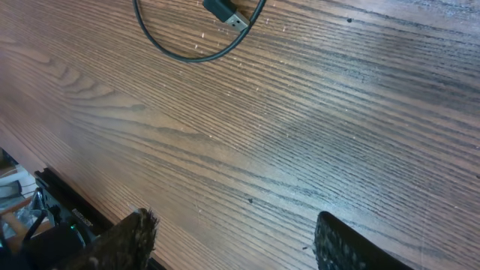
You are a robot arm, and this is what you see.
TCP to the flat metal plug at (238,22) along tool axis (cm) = 10.6
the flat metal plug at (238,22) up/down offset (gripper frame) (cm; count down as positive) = -7.2
